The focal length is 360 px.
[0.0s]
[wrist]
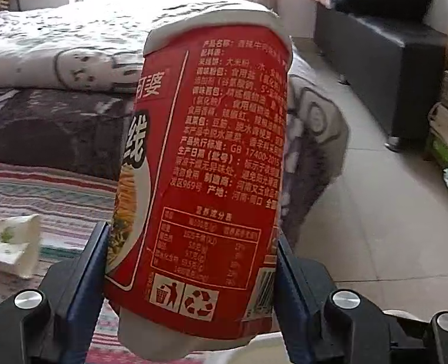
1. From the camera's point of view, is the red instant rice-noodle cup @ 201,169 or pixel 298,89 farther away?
pixel 298,89
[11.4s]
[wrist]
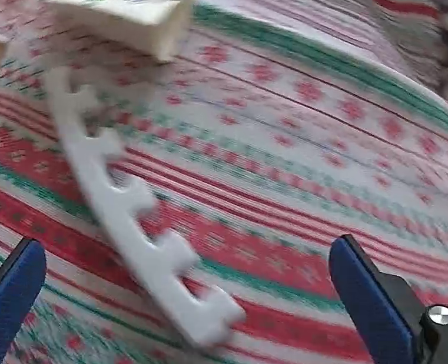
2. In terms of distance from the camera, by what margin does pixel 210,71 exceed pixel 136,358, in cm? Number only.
6.0
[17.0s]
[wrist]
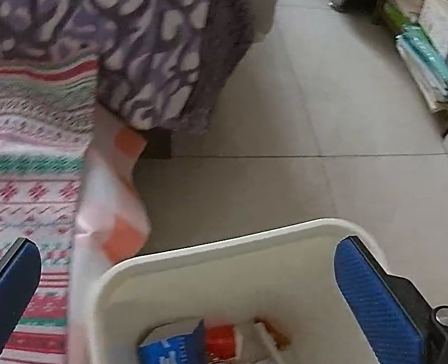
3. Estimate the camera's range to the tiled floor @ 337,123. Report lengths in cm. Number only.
71.9
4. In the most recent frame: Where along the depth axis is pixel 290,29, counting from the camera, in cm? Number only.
91.3
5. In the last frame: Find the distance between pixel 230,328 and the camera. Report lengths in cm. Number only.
43.4
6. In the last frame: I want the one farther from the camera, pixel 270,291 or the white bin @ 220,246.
pixel 270,291
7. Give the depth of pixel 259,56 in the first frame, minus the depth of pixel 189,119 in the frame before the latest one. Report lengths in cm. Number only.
-8.6
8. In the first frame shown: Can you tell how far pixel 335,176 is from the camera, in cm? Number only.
65.6
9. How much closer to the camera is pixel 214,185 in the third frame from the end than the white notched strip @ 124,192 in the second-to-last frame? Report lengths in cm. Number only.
5.4
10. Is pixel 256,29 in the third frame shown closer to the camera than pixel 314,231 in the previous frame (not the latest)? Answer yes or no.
No.
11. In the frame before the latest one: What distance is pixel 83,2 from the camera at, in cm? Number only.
15.3
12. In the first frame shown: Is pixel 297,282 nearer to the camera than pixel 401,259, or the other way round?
pixel 297,282
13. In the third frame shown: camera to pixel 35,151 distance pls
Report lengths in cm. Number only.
28.5
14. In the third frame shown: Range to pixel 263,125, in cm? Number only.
69.8
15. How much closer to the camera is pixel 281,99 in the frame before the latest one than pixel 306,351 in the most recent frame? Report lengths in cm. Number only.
22.1
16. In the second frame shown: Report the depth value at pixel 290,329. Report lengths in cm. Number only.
14.3
